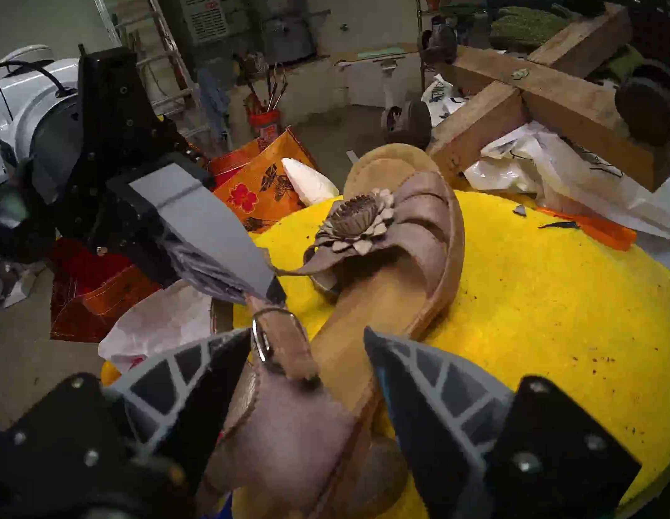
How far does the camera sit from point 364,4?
2.536m

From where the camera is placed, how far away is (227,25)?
252.0cm

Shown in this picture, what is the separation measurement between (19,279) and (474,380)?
288.3 cm

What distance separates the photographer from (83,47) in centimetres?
171.5

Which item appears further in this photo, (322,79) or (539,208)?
(322,79)

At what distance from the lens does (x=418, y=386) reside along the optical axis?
8.4 cm

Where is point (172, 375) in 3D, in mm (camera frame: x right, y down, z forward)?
(-43, 31, 76)

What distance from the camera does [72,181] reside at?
11.7cm

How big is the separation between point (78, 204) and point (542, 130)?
1.201 feet

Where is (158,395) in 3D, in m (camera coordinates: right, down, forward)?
(-0.044, 0.034, 0.069)

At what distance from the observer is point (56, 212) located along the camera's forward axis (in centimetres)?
12.4

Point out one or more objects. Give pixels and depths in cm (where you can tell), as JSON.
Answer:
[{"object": "metal buckle", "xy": [262, 338], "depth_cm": 11.4}, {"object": "flower ornament", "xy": [358, 216]}]

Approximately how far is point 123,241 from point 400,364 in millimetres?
143

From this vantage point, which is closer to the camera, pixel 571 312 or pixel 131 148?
pixel 131 148

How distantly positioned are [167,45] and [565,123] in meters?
2.992

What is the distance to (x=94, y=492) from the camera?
0.037m

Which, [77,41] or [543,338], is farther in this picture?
[77,41]

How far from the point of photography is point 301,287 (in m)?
0.223
